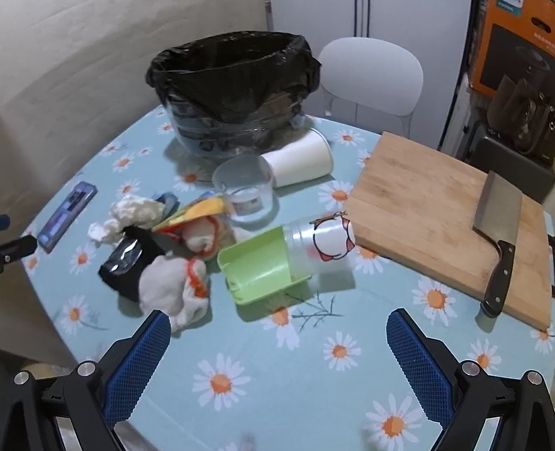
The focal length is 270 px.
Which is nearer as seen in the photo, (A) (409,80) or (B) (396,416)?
(B) (396,416)

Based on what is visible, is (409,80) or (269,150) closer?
(269,150)

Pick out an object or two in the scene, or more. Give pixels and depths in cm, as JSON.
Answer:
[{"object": "white paper cup", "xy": [302, 159], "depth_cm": 36.7}, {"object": "green sleeve", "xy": [276, 261], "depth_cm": 31.0}, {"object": "steel cleaver", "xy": [498, 209], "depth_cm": 31.5}]

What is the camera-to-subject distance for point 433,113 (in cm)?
112.8

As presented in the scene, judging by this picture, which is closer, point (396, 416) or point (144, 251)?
point (396, 416)

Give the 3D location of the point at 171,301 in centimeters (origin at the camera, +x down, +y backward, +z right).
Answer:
(8.0, -26.4, -11.4)

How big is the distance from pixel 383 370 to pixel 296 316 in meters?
0.112

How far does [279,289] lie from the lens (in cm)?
26.7

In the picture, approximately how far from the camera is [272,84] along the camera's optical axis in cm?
31.4

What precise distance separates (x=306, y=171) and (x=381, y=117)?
46.15 inches

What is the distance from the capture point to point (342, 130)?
485mm

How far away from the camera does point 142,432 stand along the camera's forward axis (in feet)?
0.656

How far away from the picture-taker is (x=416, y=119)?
1.208 m

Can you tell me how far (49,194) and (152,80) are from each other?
1.345 ft

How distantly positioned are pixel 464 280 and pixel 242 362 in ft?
0.906

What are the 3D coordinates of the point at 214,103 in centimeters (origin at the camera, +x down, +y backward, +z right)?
(-15.8, -31.7, -8.1)

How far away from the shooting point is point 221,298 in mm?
299

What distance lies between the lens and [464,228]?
30.7 cm
